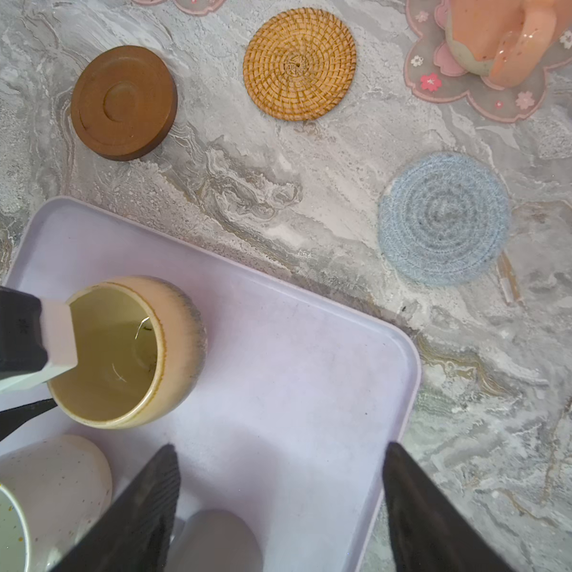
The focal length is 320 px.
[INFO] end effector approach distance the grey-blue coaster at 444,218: 205mm
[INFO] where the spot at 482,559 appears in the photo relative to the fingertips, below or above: below
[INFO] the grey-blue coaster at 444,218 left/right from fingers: right 141mm
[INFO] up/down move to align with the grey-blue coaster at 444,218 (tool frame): up 10mm
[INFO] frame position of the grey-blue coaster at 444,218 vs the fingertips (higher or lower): higher
